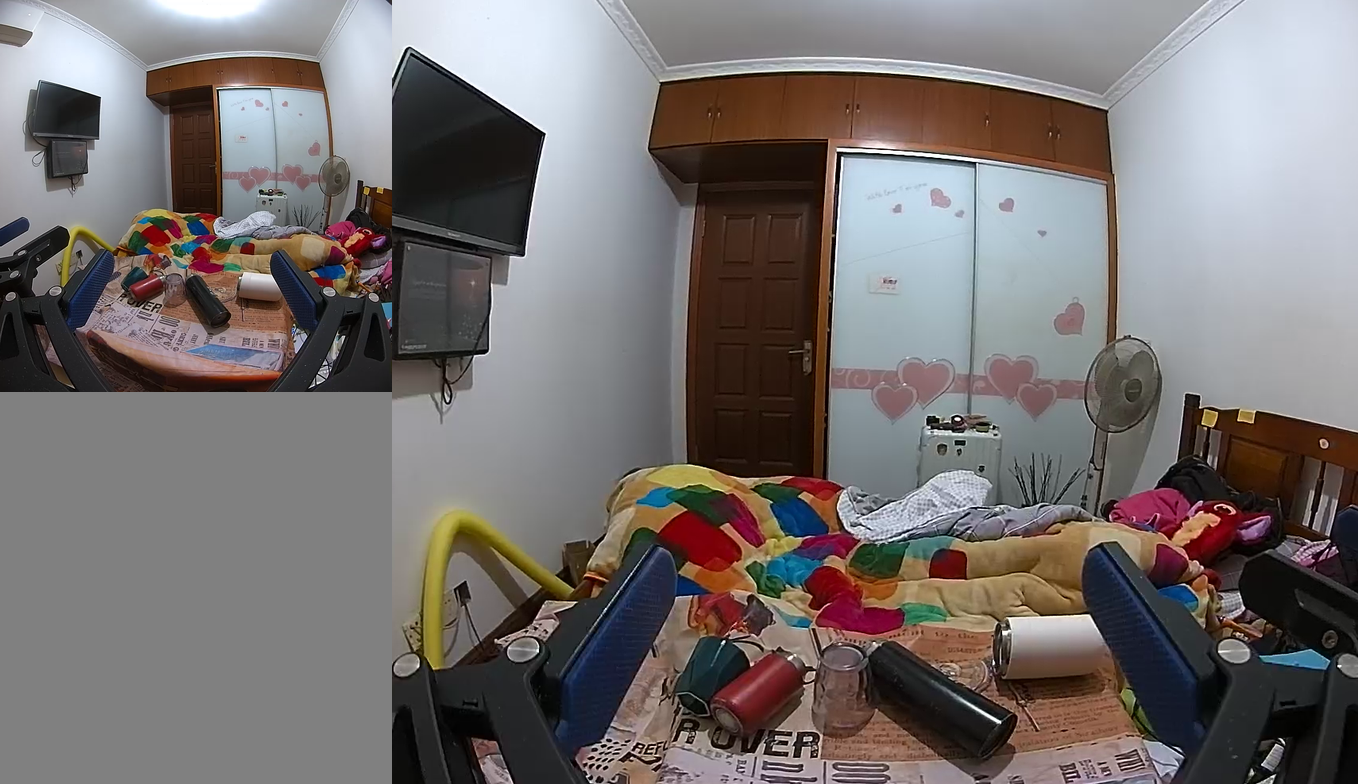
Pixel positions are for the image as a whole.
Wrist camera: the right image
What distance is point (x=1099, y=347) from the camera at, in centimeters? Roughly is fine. 243 cm
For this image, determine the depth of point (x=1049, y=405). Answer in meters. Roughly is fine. 2.45 m
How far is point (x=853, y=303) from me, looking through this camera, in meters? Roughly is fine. 2.41 m
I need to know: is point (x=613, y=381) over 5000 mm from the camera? no
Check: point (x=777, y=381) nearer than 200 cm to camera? no
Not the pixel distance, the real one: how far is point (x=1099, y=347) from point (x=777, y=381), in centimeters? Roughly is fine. 191 cm
